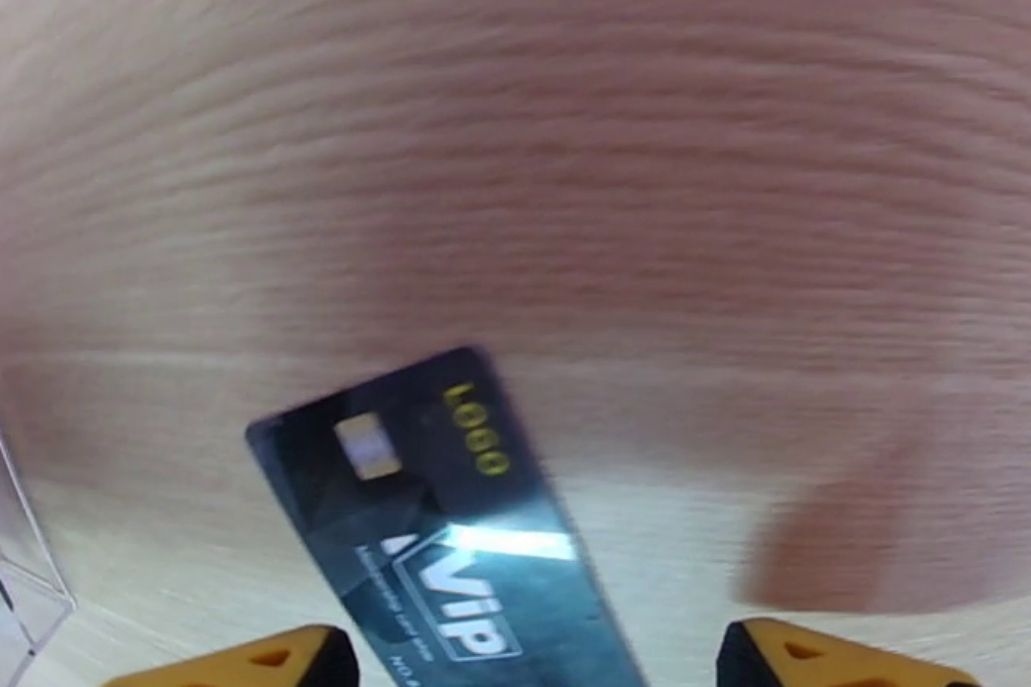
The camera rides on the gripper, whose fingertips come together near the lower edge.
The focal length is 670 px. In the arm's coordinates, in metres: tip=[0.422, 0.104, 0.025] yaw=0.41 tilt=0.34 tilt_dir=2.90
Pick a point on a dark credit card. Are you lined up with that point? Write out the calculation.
Dark credit card: at (450, 542)
Spot straight below the gripper: (571, 595)
Gap right in the picture ≈ -0.021 m
Gap up in the picture ≈ 0.008 m
Picture right, in the arm's axes = (cos(yaw), sin(yaw)) = (cos(0.41), sin(0.41)) = (0.917, 0.399)
Picture up, in the arm's axes = (-sin(yaw), cos(yaw)) = (-0.399, 0.917)
Move = gap right × picture right + gap up × picture up = -0.021 × (0.917, 0.399) + 0.008 × (-0.399, 0.917) = (-0.022, -0.001) m
Goal = tip + move = (0.422, 0.104) + (-0.022, -0.001) = (0.400, 0.103) m
Distance to move = √((-0.022)² + (-0.001)²) = 0.022 m
Lined up (within 0.02 m)? 0.022 ≥ 0.02, so no
